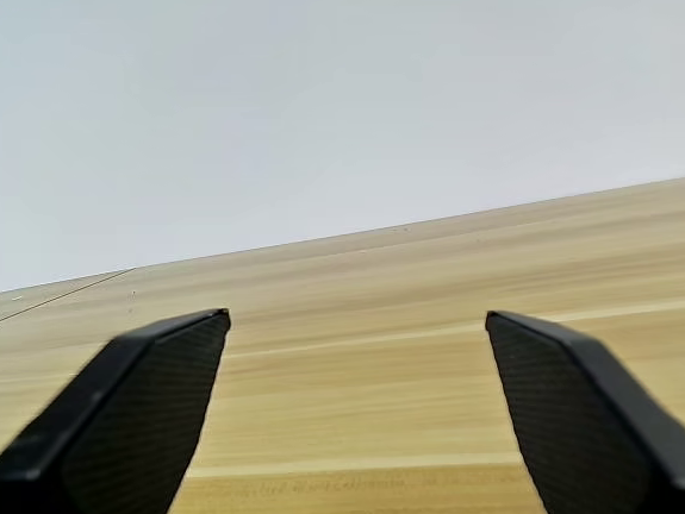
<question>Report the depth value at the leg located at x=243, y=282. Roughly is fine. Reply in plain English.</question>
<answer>This photo doesn't show any leg.</answer>
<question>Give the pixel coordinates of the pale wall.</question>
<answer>x=322, y=86</answer>
